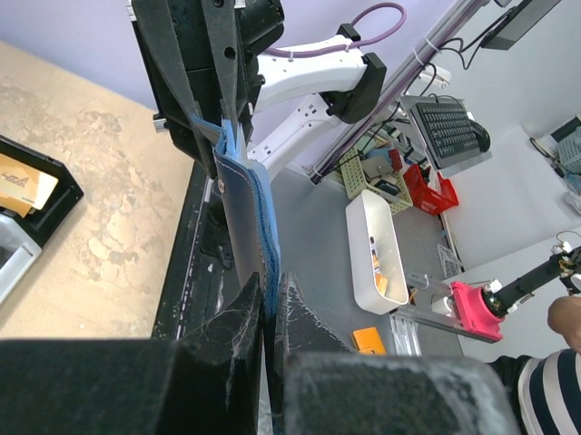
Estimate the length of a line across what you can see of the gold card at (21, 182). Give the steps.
Physical span ≈ 5.3 cm
Edge pixels: (15, 199), (29, 166)
Apparent span = √((29 - 15)² + (199 - 166)²) = 36 px
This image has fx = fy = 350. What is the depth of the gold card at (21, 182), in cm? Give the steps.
Depth = focal length × physical span / apparent span = 350 × 5.3 / 36 = 51.5 cm
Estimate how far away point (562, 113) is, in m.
2.690
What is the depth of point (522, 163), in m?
2.756
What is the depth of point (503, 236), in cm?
269.9
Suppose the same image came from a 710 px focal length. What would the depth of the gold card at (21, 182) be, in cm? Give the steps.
Depth = focal length × physical span / apparent span = 710 × 5.3 / 36 = 104.5 cm
